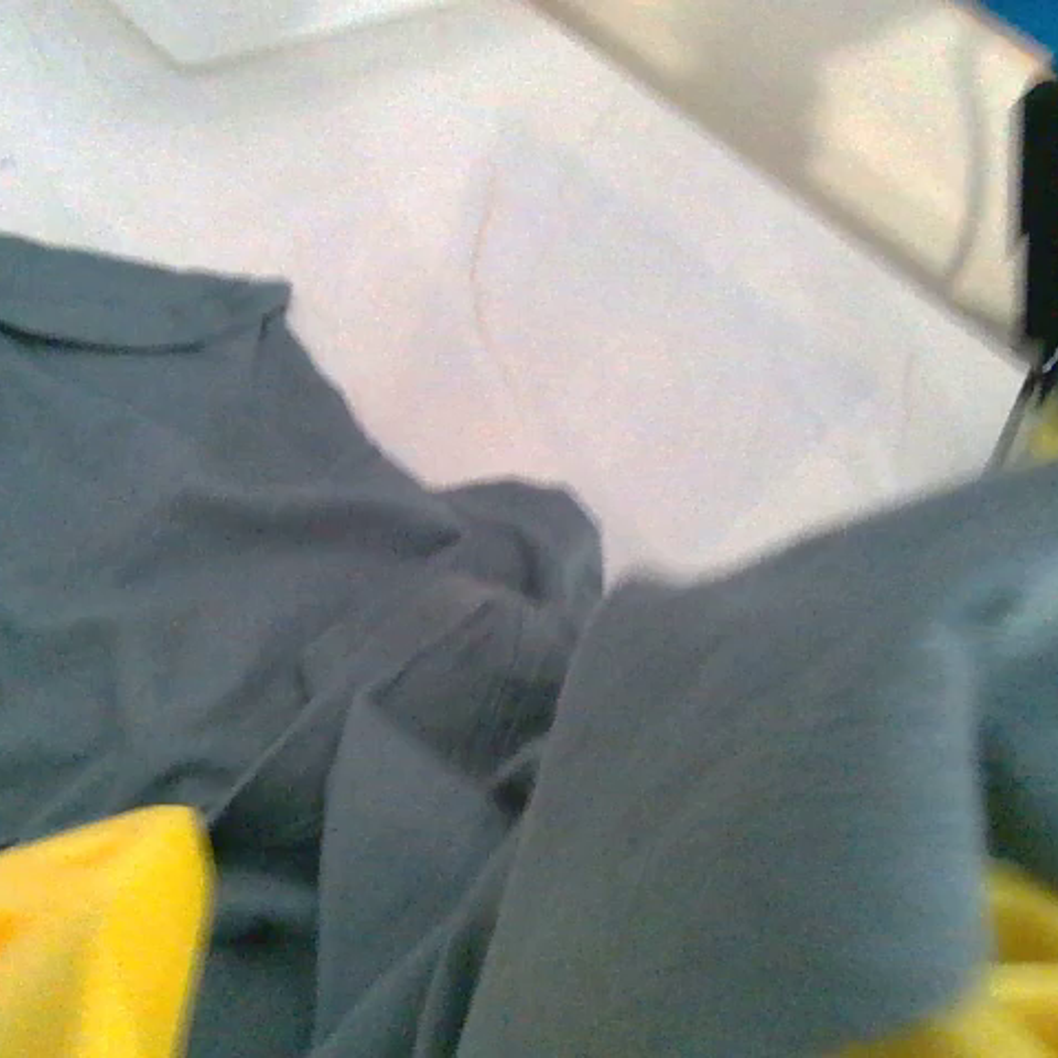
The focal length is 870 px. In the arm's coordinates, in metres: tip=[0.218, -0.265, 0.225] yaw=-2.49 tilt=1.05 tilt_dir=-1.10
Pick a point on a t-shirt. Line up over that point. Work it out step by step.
T-shirt: at (76, 552)
Going straight down, the gripper lands at: (283, 992)
Gap right in the image ~ -0.086 m
Gap up in the image ~ 0.143 m
Image right, in the arm's axes = (cos(yaw), sin(yaw)) = (cos(-2.49), sin(-2.49)) = (-0.795, -0.606)
Image up, in the arm's axes = (-sin(yaw), cos(yaw)) = (0.606, -0.795)
Move = gap right * image right + gap up * image up = -0.086 * (-0.795, -0.606) + 0.143 * (0.606, -0.795) = (0.155, -0.062) m
Target = tip + move = (0.218, -0.265) + (0.155, -0.062) = (0.373, -0.327) m
Distance to move = sqrt(0.155**2 + (-0.062)**2) = 0.167 m
Lined up before moving (within 0.02 m)? 0.167 >= 0.02, so no
